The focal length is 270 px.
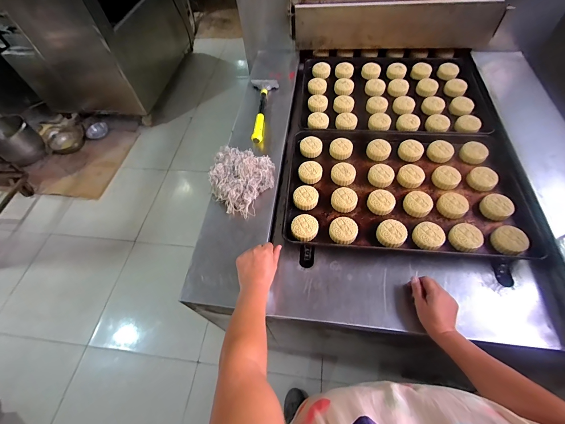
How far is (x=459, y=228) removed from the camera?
647mm

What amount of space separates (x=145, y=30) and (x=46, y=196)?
1429 millimetres

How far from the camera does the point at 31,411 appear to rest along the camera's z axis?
1.256 metres

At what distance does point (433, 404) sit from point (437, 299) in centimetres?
29.2

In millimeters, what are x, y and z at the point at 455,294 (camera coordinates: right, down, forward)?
(395, 189, 612)

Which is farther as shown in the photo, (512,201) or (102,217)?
(102,217)

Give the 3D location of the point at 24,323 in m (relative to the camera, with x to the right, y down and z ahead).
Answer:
(-1.395, 0.606, 1.454)

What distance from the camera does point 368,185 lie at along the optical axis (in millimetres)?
763

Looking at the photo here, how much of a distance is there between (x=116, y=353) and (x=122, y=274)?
1.345 ft

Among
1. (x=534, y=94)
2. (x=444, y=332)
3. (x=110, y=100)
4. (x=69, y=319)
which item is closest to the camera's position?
(x=444, y=332)

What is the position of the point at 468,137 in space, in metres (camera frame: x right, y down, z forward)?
(0.578, -0.233, 0.835)

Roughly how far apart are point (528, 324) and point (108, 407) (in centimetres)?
173.9

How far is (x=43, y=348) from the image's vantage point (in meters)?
1.363

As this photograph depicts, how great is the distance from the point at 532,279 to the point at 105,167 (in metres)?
2.458

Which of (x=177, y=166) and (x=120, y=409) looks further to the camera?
(x=177, y=166)

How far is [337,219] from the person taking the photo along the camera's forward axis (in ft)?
2.202

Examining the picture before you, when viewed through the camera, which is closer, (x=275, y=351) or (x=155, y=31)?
(x=275, y=351)

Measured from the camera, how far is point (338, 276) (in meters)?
0.645

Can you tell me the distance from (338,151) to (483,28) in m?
0.680

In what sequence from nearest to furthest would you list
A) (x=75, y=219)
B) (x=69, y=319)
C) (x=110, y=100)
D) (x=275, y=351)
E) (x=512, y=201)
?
(x=512, y=201) → (x=275, y=351) → (x=69, y=319) → (x=75, y=219) → (x=110, y=100)

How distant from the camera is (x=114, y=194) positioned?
1.909 m

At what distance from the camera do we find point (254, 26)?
1012mm

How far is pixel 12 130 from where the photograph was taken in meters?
2.032
